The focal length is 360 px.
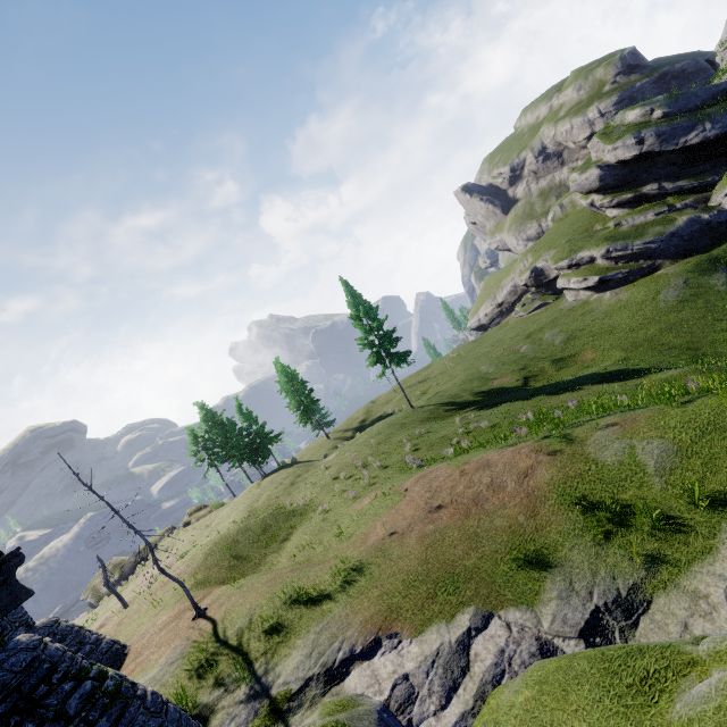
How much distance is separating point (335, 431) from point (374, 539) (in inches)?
1537

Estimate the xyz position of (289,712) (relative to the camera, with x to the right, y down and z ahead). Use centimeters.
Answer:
(-182, 852, 887)

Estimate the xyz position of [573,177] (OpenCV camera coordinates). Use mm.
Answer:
(24666, -21859, 42781)

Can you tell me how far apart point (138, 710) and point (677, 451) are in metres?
14.8

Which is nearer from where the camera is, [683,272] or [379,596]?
[379,596]

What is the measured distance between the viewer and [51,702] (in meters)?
7.38

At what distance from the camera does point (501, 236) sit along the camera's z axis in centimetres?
7475

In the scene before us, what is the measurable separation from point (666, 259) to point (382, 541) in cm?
3962

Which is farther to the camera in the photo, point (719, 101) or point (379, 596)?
point (719, 101)

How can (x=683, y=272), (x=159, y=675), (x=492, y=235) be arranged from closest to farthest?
(x=159, y=675) → (x=683, y=272) → (x=492, y=235)

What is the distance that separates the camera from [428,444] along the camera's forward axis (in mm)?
24844

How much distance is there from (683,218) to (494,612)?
42.7 meters

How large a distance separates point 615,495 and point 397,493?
928cm

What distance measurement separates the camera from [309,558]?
17328 millimetres

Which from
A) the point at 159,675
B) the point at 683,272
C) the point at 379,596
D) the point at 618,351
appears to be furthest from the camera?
the point at 683,272

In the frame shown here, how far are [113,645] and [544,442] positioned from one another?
64.6ft

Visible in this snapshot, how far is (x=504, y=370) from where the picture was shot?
36719 mm

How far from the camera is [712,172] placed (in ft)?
115

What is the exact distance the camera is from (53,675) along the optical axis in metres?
7.64

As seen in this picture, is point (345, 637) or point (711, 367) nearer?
point (345, 637)

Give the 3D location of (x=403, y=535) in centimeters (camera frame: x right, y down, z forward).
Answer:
(148, 633, 1337)

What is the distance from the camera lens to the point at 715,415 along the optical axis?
998 cm

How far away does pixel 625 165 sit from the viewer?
38562 mm
